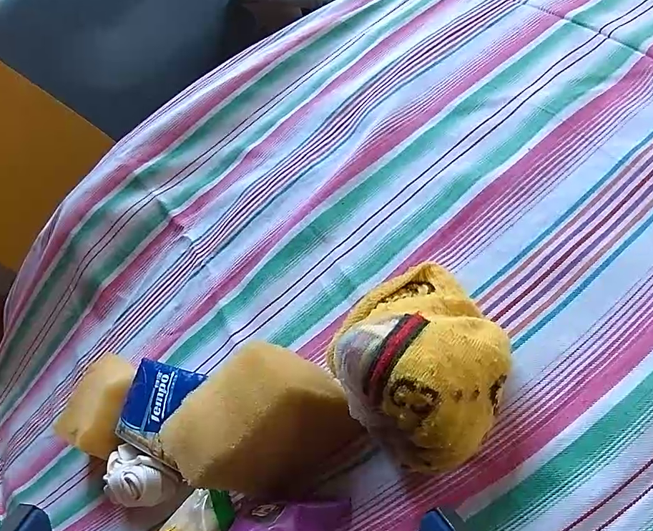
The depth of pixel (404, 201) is 240mm.
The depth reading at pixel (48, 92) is 688mm.
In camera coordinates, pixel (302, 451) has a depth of 171mm.
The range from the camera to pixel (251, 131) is 357mm.
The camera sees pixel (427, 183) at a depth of 237mm.
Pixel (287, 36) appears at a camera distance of 392mm.
